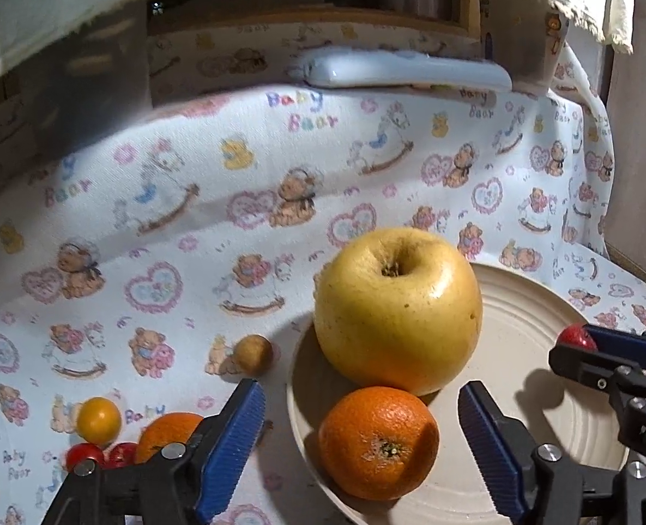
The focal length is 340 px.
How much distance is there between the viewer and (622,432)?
0.241 feet

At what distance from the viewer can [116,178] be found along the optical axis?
5.40 inches

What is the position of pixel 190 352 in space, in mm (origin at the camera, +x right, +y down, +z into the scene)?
(-87, 56, 199)

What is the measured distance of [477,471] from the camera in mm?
127

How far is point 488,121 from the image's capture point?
21.7 centimetres

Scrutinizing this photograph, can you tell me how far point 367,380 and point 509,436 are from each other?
7.7cm

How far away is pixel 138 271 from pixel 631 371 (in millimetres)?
254

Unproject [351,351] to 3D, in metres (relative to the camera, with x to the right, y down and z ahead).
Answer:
(0.012, 0.038, 0.139)

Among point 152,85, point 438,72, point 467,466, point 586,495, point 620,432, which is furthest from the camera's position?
point 152,85

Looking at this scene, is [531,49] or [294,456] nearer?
[294,456]

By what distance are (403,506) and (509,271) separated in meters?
0.172

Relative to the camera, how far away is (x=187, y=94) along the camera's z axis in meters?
0.203

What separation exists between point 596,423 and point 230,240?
9.42 inches

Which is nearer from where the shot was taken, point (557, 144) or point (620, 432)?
point (620, 432)

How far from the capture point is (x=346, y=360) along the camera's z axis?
14.3 centimetres

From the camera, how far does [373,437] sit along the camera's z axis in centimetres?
11.0

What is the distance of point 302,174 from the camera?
0.601ft

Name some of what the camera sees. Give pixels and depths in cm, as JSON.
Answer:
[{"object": "orange tangerine", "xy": [378, 442], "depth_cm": 10.9}]
